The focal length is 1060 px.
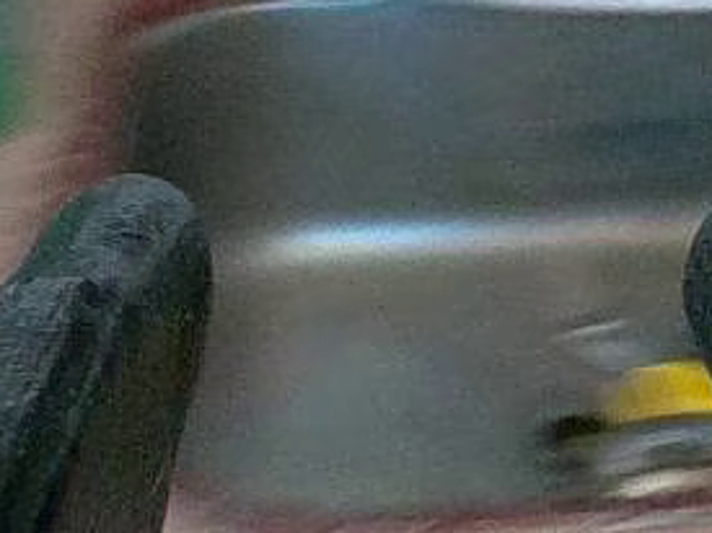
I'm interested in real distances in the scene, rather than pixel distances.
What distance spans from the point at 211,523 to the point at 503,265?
35.3 centimetres

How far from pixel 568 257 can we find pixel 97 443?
1.623ft

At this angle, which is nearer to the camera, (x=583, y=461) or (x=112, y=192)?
(x=112, y=192)

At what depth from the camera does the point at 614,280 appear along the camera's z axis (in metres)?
0.534

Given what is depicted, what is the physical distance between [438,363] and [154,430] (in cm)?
41.1

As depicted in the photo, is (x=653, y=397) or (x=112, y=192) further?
(x=653, y=397)

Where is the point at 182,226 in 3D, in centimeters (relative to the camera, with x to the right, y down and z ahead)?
(-1.6, -0.4, 9.7)

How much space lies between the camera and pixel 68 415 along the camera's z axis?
2.69 inches

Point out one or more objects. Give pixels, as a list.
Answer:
- sink [397,97]

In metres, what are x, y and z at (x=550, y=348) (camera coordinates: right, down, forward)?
(0.090, 0.037, 0.491)

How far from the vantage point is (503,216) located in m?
0.550

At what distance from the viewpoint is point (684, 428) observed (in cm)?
39.7

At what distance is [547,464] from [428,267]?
13.7cm

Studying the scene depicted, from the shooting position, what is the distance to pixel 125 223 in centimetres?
9.1

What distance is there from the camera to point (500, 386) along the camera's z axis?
0.478 metres

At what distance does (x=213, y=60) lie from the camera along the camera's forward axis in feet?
1.514

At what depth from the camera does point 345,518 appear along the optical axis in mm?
212
